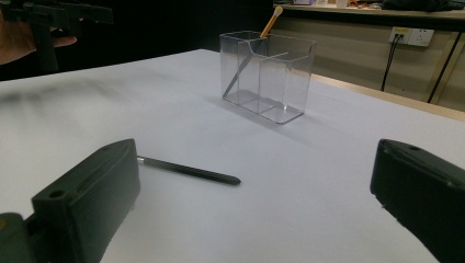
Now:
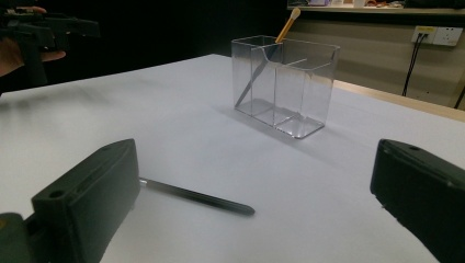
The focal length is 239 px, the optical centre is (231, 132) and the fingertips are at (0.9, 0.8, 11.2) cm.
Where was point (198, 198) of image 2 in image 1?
[188, 172]
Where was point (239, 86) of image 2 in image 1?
[227, 77]
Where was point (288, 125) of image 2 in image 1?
[271, 112]
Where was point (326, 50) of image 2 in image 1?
[305, 45]
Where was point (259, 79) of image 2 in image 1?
[245, 71]
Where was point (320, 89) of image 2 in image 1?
[299, 80]
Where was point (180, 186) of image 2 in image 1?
[173, 162]
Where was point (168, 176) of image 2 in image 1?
[163, 155]
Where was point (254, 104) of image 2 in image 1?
[241, 94]
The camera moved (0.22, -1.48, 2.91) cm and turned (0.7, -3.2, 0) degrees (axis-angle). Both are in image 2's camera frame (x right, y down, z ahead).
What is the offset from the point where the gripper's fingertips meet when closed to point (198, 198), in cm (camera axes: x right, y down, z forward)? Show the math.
Match in image 1: (188, 172)
Lens distortion: small
Corrected for the turn = (188, 172) rotated by (-0.7, 3.2, 0) degrees = (202, 175)
Disparity in y = 175 - 198 = -23 px
Pixels from centre = 175 - 132 = 43 px
Depth = (focal length × move down - pixels from centre × move ahead) / disparity = (239 × (-1.48) - 43 × 2.91) / (-23) = (-353.72 - 125.13) / (-23) = -478.85 / (-23) = 20.8 cm
Right of the camera = (x - centre x) × depth / focal length = (198 - 231) × 20.8 / 239 = -2.9 cm
Down from the camera = (y - centre y) × depth / focal length = (198 - 132) × 20.8 / 239 = 5.7 cm
From the fingertips = (right, down, depth) - fingertips = (-2.9, 5.7, 20.8) - (0.9, 0.8, 11.2) = (-3.8, 4.9, 9.6) cm
If I closed now, would that point be between the fingertips? no
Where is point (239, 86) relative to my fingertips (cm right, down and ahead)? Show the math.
Match in image 1: (227, 77)
Lens distortion: small
Corrected for the turn = (227, 77) rotated by (-0.7, 3.2, 0) degrees = (240, 80)
Disparity in y = 80 - 86 = -6 px, too small to triangulate
Depth by eye ≈ 34.0 cm
Right of the camera = (x - centre x) × depth / focal length = (239 - 231) × 34.0 / 239 = 1.1 cm
Down from the camera = (y - centre y) × depth / focal length = (86 - 132) × 34.0 / 239 = -6.5 cm
From the fingertips = (right, down, depth) - fingertips = (1.1, -6.5, 34.0) - (0.9, 0.8, 11.2) = (0.2, -7.3, 22.8) cm
If I closed now, would that point be between the fingertips? no
